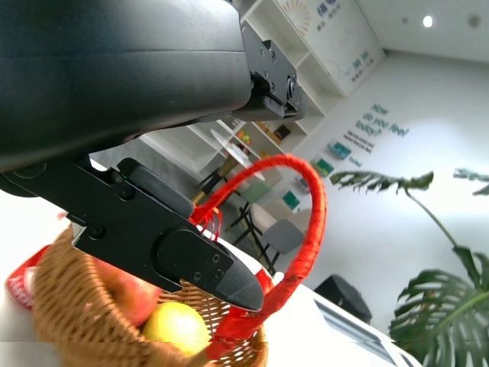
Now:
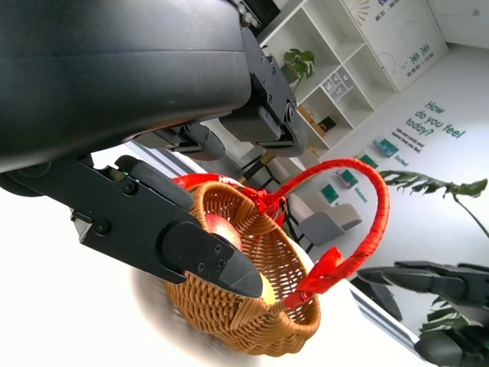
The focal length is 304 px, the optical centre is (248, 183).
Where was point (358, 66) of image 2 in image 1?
[306, 74]
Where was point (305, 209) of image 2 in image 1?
[267, 218]
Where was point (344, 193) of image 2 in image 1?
[304, 198]
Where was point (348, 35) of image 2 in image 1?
[293, 45]
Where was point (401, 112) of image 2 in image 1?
[350, 116]
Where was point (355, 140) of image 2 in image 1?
[310, 145]
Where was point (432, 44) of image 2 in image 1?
[370, 51]
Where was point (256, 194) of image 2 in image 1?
hidden
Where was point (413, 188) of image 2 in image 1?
[368, 187]
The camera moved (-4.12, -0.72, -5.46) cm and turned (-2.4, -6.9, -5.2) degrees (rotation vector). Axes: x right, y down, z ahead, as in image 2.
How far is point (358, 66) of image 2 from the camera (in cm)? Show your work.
Match in image 1: (306, 74)
Lens distortion: small
With the camera's turn undone = (306, 74) rotated by (2.4, 6.9, 5.2) degrees = (357, 63)
Disparity in y = 63 − 66 = -3 px, too small to triangulate
Depth ≈ 367.3 cm
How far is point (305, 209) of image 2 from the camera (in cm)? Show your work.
Match in image 1: (267, 218)
Lens distortion: small
With the camera's turn undone = (267, 218) rotated by (2.4, 6.9, 5.2) degrees = (301, 209)
Disparity in x = 301 − 305 = -4 px, too small to triangulate
Depth ≈ 311.8 cm
